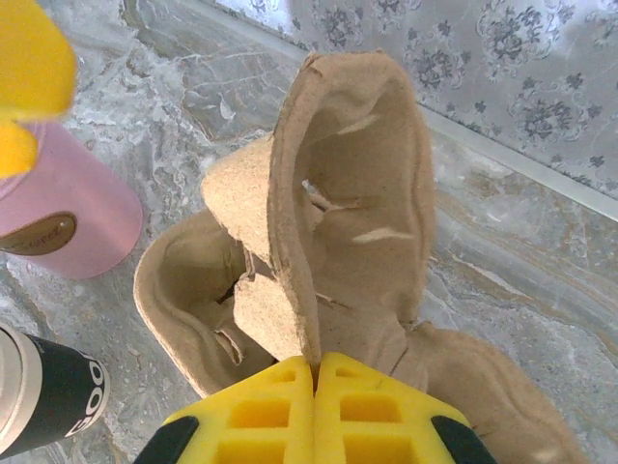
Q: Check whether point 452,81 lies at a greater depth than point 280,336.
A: Yes.
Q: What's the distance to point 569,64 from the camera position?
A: Roughly 29.5 cm.
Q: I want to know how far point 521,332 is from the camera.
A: Roughly 30.5 cm.
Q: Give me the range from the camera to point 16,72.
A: Roughly 6.4 cm.
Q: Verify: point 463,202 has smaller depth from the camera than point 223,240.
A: No.
